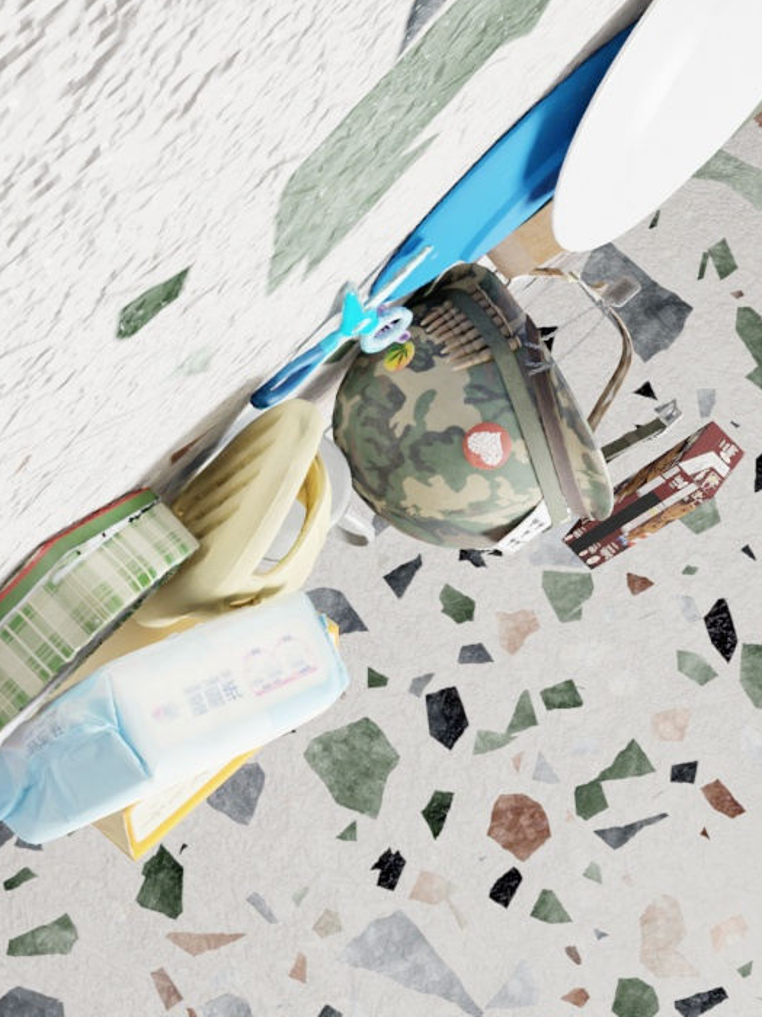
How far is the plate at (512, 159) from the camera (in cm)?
73.9
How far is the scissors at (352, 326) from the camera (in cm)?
70.6
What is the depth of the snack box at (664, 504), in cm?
93.7
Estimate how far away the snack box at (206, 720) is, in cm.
88.7
